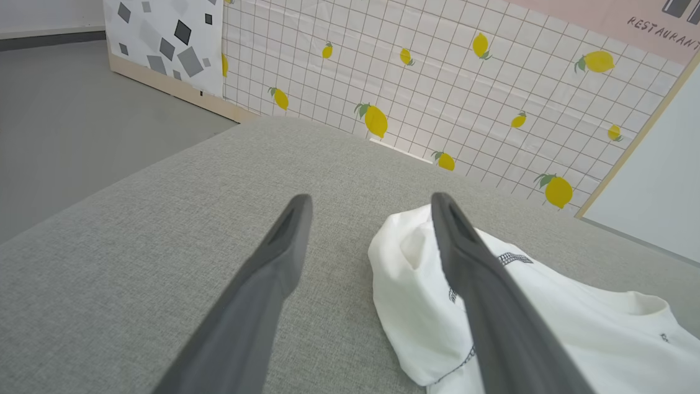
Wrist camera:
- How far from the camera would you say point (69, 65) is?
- The depth is 121.5 cm.
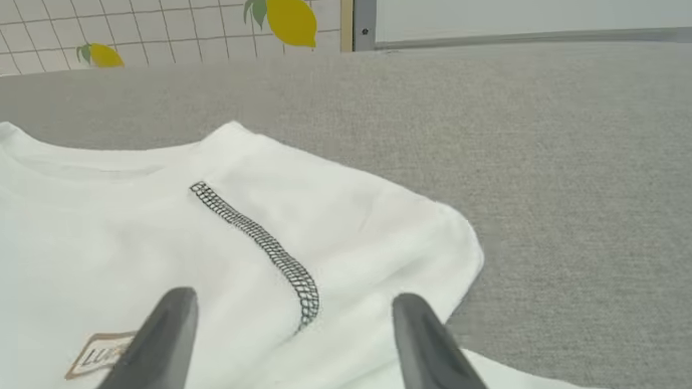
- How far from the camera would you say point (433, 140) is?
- The depth is 28.2 cm.
